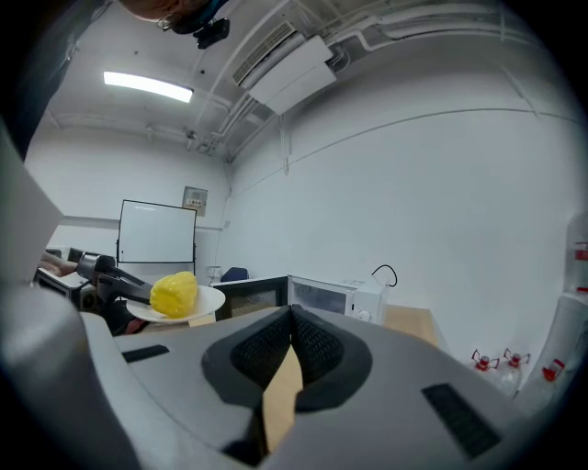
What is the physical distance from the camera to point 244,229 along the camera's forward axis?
1.968 m

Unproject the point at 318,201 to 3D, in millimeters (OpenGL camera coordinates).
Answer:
(217, 301, -1190)

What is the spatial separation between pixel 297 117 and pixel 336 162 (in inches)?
40.68

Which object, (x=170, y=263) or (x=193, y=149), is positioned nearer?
(x=170, y=263)

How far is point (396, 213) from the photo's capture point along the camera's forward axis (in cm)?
77.5

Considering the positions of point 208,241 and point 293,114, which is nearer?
point 293,114

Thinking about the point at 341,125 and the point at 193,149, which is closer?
the point at 341,125

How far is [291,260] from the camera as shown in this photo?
52.57 inches

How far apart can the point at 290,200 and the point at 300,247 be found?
0.501 metres

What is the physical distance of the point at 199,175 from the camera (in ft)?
7.024

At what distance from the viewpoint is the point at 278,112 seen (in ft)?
4.449

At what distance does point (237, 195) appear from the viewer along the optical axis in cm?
225.0

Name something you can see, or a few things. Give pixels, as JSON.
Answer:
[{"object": "corn", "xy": [173, 295]}]

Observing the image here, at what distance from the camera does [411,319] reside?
0.499 metres

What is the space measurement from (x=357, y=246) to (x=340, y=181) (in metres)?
0.544

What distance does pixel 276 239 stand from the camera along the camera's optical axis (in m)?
1.509

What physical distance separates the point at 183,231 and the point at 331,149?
2195 millimetres

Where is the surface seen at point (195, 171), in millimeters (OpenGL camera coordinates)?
(-1783, 1170, -2072)
